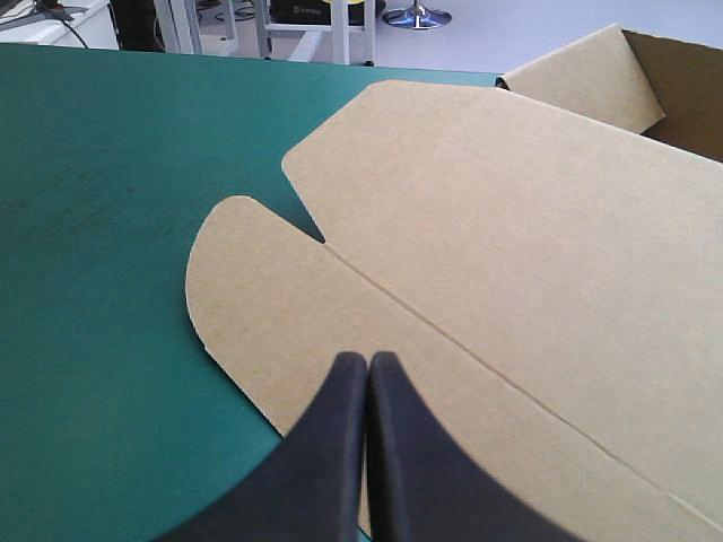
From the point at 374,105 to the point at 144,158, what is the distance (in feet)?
0.81

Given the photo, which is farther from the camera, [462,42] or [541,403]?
[462,42]

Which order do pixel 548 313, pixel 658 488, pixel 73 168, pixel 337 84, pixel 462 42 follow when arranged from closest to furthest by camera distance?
pixel 658 488 → pixel 548 313 → pixel 73 168 → pixel 337 84 → pixel 462 42

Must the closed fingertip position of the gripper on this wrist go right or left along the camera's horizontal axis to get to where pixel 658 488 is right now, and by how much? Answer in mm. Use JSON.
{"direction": "right", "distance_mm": 127}

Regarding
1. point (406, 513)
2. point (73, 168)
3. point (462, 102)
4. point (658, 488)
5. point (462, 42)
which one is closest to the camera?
point (406, 513)

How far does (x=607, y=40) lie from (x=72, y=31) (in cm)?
158.3

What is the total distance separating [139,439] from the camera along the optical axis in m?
0.30

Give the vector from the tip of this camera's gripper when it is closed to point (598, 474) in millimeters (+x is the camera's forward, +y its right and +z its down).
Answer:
(128, 105, 70)

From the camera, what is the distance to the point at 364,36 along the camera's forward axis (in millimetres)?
2966

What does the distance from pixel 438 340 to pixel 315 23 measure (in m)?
2.62

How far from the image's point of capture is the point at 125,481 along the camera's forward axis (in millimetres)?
283

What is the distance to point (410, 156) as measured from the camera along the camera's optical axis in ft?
1.33

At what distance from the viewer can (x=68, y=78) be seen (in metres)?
0.72

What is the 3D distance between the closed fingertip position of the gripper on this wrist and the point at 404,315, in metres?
0.20

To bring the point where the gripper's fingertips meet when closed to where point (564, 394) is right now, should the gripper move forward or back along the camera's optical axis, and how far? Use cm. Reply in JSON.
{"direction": "forward", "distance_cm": 15.3}

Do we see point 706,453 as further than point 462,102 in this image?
No

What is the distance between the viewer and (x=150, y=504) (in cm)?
27.4

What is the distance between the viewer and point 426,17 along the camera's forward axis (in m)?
3.37

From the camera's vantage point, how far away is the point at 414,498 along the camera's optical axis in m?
0.07

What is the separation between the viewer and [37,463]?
0.29 meters

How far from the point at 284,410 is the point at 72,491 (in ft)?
0.36

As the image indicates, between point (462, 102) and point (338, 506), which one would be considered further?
point (462, 102)

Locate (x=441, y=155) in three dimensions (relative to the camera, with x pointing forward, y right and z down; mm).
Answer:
(399, 58, -64)

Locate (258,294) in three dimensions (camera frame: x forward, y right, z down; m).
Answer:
(0.366, -0.067, 0.032)

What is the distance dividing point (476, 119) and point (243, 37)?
9.492ft

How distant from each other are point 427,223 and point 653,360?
15.1 centimetres

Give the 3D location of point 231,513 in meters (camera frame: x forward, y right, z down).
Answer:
(0.064, -0.015, 0.031)
